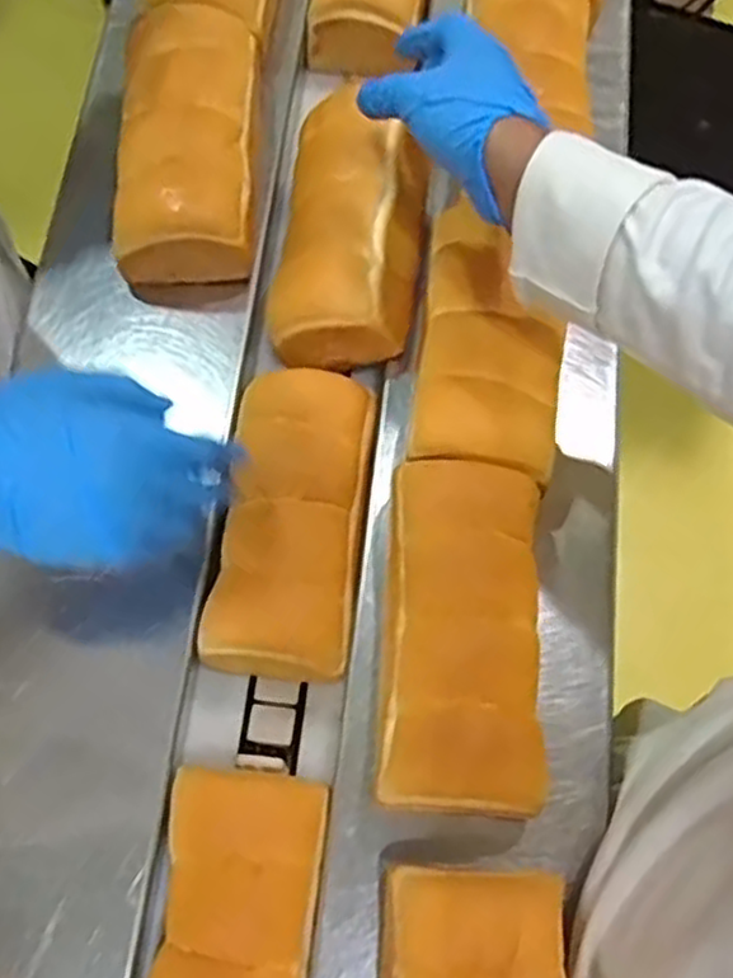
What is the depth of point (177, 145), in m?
0.57
